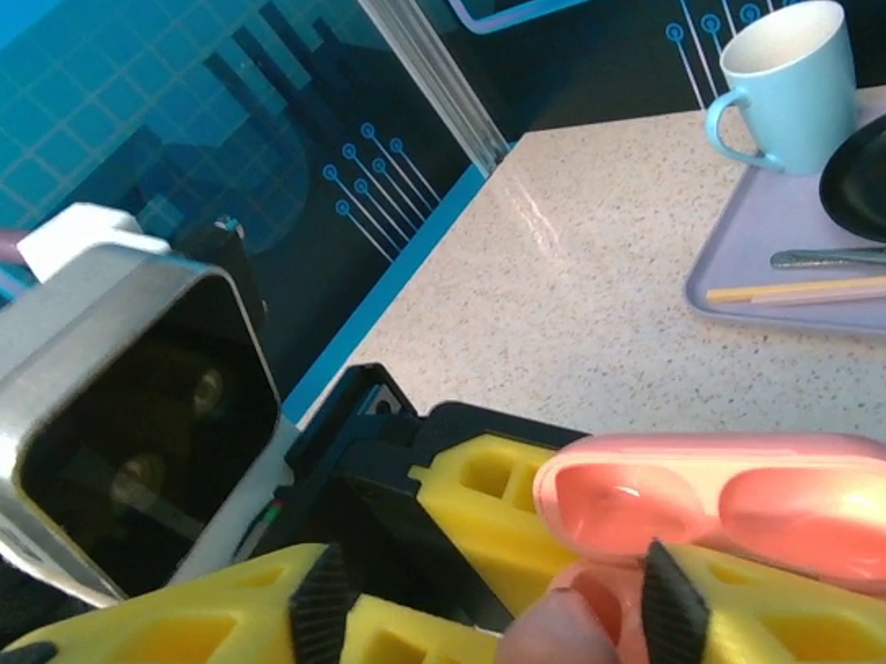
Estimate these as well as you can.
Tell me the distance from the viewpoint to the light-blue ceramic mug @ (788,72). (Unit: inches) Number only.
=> 16.8
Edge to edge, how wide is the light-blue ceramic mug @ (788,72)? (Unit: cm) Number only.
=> 8.9
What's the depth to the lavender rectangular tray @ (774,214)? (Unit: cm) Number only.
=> 48.8
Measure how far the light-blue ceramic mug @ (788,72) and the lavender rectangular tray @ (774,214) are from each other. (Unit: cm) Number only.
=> 10.5
